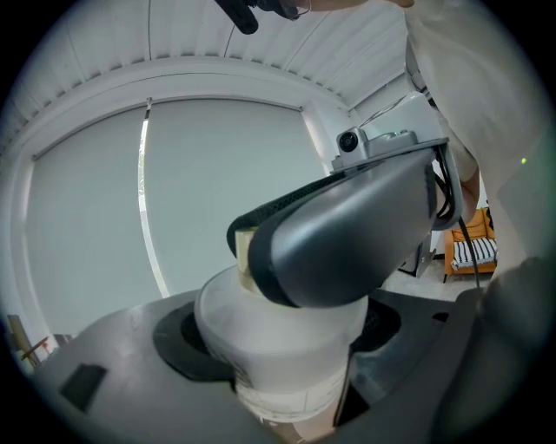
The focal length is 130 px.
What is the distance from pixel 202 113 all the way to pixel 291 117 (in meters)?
1.07

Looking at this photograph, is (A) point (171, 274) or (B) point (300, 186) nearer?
(A) point (171, 274)

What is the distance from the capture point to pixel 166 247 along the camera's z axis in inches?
28.01

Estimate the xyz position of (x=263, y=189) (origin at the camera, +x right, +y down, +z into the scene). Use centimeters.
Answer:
(-13.7, -26.8, 112.2)

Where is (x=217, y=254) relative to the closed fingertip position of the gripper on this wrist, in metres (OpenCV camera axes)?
(-0.446, 0.193, 0.756)

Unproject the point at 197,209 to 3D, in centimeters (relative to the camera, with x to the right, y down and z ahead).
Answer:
(-58.4, -7.6, 84.9)

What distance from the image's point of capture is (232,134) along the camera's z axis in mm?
1051

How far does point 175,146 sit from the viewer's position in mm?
807

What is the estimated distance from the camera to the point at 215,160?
3.128 feet

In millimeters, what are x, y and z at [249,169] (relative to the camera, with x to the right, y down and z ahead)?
(-258, -442, 1087)

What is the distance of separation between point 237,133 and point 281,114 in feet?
2.37

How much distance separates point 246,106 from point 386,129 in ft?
7.08

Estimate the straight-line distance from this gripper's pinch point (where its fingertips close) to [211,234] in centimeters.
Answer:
90.4

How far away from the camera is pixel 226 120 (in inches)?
40.84

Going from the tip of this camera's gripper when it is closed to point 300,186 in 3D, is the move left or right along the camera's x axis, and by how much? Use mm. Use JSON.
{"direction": "right", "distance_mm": 207}

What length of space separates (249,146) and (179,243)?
100.0cm

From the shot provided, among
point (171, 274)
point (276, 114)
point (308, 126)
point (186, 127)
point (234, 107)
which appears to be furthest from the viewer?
point (308, 126)

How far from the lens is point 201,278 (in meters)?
0.79

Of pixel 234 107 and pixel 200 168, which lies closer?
pixel 200 168

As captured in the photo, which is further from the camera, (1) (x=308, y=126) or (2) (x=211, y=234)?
(1) (x=308, y=126)

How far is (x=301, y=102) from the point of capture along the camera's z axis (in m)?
1.44

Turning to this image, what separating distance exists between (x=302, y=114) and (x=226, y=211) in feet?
5.71

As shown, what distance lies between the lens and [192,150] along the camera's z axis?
0.87m

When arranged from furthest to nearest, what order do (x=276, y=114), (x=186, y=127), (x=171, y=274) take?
(x=276, y=114), (x=186, y=127), (x=171, y=274)

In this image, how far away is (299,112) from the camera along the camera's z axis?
155.1cm

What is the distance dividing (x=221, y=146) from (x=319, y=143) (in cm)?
121.7

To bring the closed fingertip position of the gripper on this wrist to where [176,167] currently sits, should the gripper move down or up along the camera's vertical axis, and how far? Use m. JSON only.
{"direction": "up", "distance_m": 0.450}
